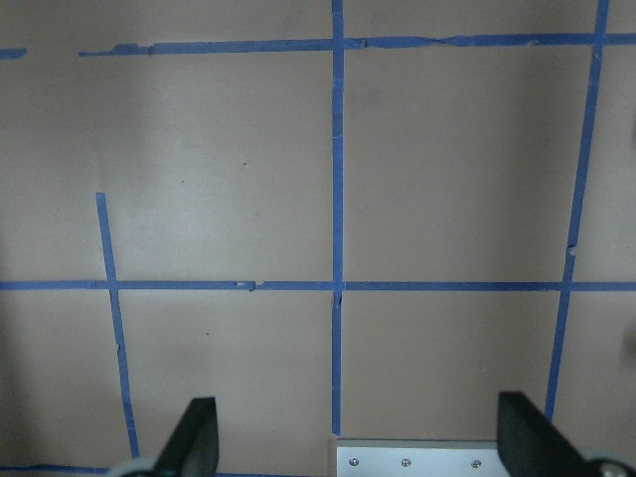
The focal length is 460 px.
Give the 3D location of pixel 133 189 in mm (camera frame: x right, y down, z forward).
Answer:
(-190, -52, 474)

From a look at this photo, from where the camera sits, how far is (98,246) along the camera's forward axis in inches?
19.38

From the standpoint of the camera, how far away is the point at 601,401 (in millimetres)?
518

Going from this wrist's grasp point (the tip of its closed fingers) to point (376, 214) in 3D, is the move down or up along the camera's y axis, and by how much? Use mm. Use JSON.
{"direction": "up", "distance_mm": 84}

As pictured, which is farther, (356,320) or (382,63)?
(356,320)

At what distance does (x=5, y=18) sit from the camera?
1.426 feet

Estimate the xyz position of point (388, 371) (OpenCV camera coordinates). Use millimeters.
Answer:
(77, 147, 518)

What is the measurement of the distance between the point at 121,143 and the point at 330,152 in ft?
0.686

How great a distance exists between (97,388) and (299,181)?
0.343 m

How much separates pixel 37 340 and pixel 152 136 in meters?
0.277

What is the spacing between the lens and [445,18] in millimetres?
417

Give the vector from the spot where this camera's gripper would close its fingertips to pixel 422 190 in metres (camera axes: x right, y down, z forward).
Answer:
(0.091, -0.108, 0.300)

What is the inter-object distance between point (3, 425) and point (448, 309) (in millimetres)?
552

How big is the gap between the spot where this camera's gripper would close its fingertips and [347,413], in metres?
0.402

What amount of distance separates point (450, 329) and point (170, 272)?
1.013ft

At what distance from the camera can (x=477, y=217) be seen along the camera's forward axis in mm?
466

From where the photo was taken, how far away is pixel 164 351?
1.716 ft

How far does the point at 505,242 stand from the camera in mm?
472

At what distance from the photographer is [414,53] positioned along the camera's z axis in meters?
0.426

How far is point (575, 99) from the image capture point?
43.1cm

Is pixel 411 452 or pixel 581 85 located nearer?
pixel 581 85

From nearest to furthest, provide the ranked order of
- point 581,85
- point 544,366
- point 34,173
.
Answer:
point 581,85 < point 34,173 < point 544,366

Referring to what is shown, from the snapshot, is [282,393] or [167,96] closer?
[167,96]

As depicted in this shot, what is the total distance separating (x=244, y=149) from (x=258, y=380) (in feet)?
0.852

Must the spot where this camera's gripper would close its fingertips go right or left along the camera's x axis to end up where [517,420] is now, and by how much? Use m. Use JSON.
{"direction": "right", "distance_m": 0.044}

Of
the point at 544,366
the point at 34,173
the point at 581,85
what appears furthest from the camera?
the point at 544,366

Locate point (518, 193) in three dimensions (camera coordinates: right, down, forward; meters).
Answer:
(0.197, -0.047, 0.458)
